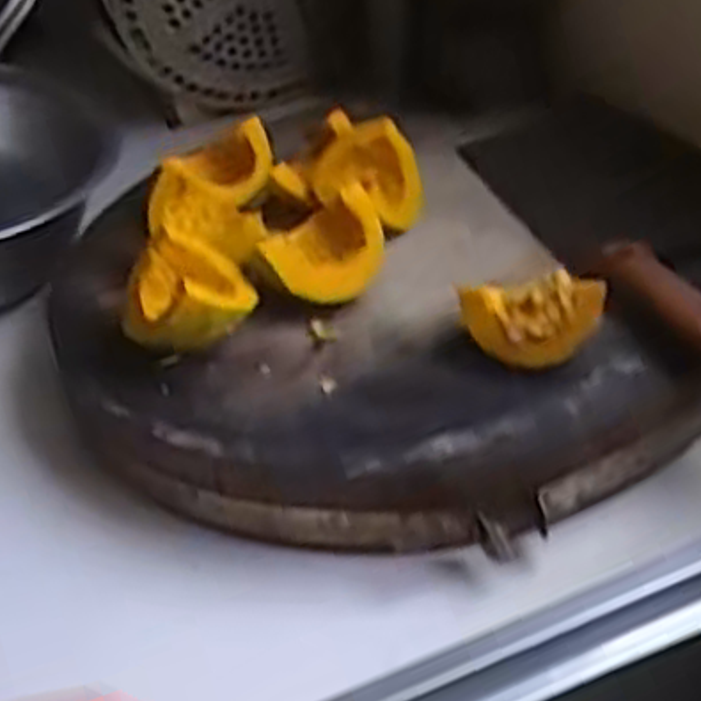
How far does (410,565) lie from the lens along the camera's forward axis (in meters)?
0.527

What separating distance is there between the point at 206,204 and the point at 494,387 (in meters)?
0.221

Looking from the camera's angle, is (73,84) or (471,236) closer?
(471,236)

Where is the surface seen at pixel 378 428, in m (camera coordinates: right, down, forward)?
(0.013, 0.036, 0.534)

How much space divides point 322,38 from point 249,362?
432 millimetres

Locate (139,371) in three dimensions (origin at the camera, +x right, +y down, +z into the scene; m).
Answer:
(-0.108, 0.011, 0.592)

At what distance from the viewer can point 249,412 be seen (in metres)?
0.559

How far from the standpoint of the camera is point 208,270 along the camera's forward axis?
0.596 metres

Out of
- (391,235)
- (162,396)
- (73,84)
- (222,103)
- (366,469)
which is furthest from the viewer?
(222,103)

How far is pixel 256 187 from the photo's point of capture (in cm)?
69.2

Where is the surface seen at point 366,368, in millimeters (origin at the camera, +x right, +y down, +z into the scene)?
(8, 9, 575)

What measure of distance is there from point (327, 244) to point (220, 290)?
0.071 meters

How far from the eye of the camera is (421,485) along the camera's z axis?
0.515 metres

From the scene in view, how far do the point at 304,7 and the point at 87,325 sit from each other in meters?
0.400

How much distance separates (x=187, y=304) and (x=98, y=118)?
348 mm

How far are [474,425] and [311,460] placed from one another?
3.02 inches

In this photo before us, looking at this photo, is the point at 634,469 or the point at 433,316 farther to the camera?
the point at 433,316

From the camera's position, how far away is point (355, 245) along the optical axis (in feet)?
2.051

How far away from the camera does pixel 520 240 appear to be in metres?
0.696

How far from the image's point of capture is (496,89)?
816 mm

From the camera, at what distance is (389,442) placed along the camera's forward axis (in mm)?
526

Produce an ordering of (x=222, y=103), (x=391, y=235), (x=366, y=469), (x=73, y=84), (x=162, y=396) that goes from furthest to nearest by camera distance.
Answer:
(x=222, y=103), (x=73, y=84), (x=391, y=235), (x=162, y=396), (x=366, y=469)

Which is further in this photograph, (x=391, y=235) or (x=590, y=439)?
(x=391, y=235)
